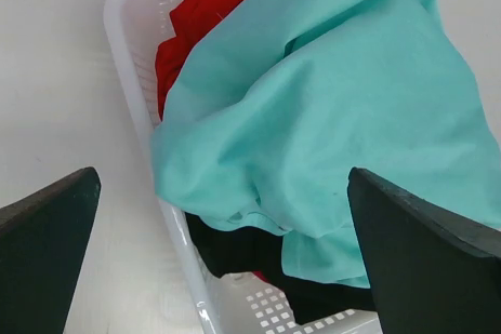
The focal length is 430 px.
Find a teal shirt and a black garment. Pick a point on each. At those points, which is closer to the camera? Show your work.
Teal shirt: pixel (343, 88), depth: about 27.0 cm
Black garment: pixel (246, 251), depth: about 39.9 cm
Comparison: 27.0 < 39.9
Answer: teal shirt
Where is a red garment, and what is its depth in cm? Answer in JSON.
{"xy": [203, 17], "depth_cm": 34.5}
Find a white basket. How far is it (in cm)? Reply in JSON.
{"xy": [124, 23], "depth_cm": 35.0}
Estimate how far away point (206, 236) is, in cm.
36.3
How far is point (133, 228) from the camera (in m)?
0.427
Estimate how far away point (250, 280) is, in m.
0.444
